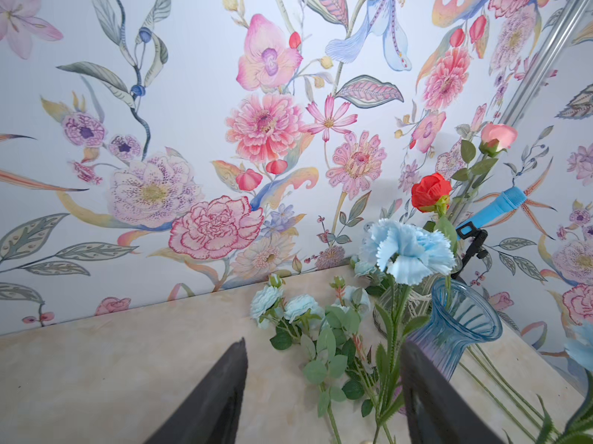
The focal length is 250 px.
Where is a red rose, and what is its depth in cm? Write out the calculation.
Position in the image: (431, 191)
Endpoints: (411, 195), (451, 189)
Apparent span = sqrt((451 - 411)^2 + (195 - 189)^2) = 40 px
Real span ≈ 7.2 cm
Distance from the camera = focal length * real span / apparent span = 250 * 7.2 / 40 = 45.0 cm
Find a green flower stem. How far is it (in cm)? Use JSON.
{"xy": [508, 416], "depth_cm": 48.3}
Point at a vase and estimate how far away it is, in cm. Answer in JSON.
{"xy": [449, 336], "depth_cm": 35.0}
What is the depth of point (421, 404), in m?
0.079
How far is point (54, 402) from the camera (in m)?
0.325
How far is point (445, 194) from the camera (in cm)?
46.1
